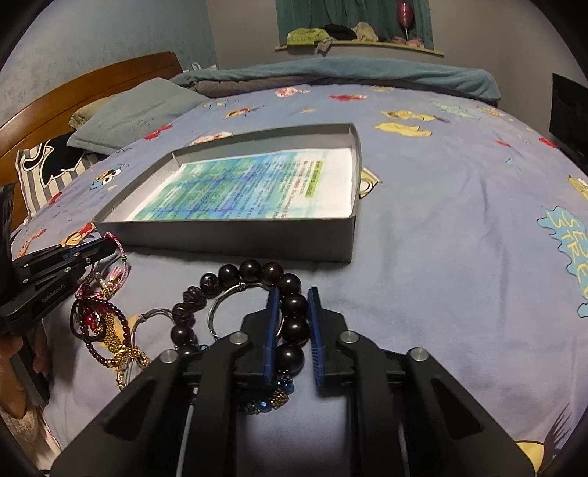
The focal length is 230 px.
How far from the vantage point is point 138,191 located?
0.269 meters

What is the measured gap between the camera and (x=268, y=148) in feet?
0.940

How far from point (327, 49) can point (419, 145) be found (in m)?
2.070

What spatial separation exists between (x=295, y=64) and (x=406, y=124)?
870 mm

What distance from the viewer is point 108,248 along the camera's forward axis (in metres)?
0.167

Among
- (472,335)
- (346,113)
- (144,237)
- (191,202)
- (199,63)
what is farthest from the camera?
(199,63)

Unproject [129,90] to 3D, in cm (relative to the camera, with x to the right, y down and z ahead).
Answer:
(-81.4, -75.7, 72.6)

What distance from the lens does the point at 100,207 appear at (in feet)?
0.985

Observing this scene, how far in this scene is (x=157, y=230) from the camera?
15.9cm

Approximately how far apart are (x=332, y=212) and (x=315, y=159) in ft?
0.349

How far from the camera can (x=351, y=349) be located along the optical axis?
7.0 cm

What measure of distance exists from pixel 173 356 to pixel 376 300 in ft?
0.325

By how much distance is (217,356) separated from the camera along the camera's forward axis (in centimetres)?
6.5

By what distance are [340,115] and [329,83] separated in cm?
67.1

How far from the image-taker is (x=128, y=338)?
4.66 inches

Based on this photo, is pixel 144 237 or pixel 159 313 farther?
pixel 144 237

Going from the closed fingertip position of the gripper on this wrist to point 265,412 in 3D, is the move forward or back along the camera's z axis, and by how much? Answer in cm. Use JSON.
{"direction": "back", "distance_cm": 5.1}

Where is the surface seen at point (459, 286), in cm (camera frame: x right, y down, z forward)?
(9.9, 2.7, 10.4)

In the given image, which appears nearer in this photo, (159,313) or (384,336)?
(384,336)

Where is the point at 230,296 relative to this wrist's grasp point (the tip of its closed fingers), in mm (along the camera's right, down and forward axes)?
(-38, -2, 4)

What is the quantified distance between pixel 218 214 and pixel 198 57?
2245 mm

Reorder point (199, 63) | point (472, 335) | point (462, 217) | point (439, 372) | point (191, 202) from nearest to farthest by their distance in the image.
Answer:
point (439, 372) < point (472, 335) < point (462, 217) < point (191, 202) < point (199, 63)

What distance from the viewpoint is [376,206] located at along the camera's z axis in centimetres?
17.3

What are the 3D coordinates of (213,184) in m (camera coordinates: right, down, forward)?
(-0.095, -0.068, 0.259)

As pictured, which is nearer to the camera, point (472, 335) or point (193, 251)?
point (472, 335)

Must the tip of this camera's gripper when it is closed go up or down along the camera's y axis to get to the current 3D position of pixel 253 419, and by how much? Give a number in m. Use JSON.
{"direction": "down", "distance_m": 0.043}

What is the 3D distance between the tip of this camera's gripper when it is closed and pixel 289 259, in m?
0.029
